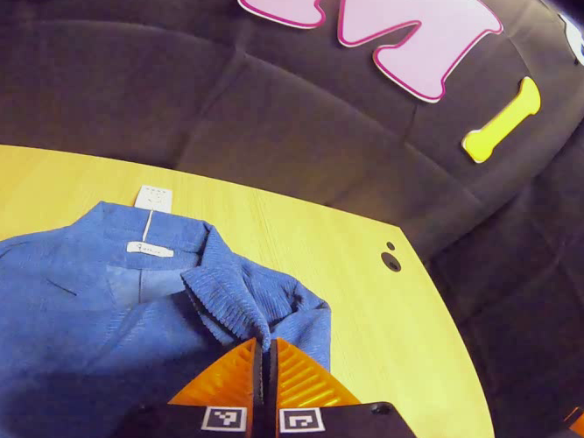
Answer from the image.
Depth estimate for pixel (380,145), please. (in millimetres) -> 417 millimetres
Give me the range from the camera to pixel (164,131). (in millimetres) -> 357 millimetres
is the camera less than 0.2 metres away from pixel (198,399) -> Yes
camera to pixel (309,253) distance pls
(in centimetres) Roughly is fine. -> 41 centimetres
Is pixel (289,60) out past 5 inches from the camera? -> Yes
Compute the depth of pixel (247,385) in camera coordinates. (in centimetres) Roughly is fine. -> 9 centimetres
